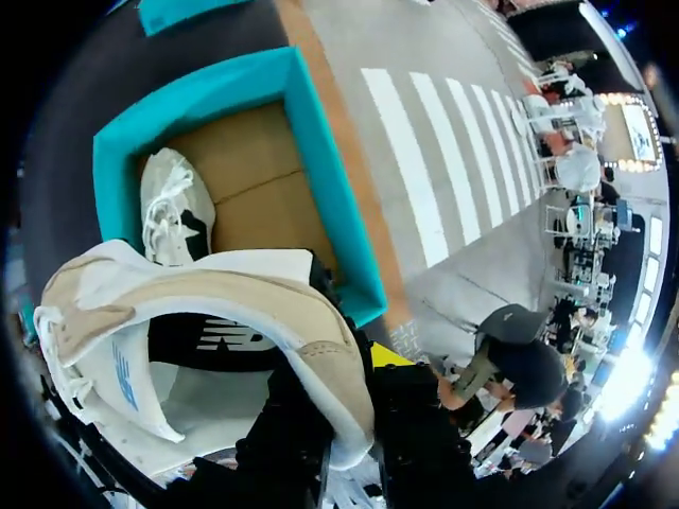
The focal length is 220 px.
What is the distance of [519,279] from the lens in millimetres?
2144

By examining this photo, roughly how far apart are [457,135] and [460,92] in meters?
0.549

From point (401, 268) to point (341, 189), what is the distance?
1210mm

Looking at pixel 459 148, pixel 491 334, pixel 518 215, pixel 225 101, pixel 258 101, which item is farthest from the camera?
pixel 518 215

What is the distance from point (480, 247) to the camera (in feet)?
5.625

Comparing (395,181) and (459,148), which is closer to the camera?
(395,181)

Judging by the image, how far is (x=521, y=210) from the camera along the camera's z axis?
199.4 centimetres

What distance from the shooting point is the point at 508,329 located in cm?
100.0

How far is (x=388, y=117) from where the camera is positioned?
1.223 m

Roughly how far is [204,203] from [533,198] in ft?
10.569

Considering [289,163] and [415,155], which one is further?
[415,155]

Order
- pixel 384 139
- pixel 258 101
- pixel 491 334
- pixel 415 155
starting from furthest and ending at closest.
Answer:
pixel 415 155, pixel 384 139, pixel 491 334, pixel 258 101

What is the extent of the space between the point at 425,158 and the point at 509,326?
1.204 m

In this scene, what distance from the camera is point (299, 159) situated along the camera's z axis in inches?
13.12

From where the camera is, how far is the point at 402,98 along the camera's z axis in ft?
4.066

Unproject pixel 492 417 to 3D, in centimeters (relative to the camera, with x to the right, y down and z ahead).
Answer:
(89.8, 101.6, 97.4)

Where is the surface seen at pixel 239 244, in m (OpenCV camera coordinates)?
(-0.181, -0.026, 0.318)

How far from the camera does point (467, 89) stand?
1.481 m

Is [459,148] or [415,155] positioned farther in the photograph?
[459,148]

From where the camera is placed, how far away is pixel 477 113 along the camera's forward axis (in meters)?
1.557

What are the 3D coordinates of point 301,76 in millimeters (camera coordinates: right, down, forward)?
(-65, -227, 200)

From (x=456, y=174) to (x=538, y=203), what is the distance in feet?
6.133

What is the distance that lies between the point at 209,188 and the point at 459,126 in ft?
6.282
